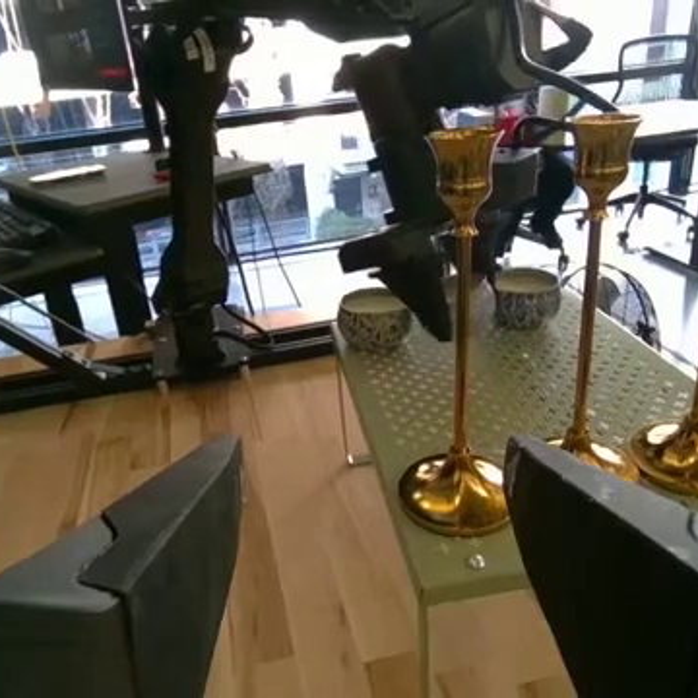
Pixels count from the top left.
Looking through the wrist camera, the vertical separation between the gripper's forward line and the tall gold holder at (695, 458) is 5 inches down.
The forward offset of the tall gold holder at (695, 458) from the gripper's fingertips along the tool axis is 8 inches.
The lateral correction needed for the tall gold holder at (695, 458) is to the right.
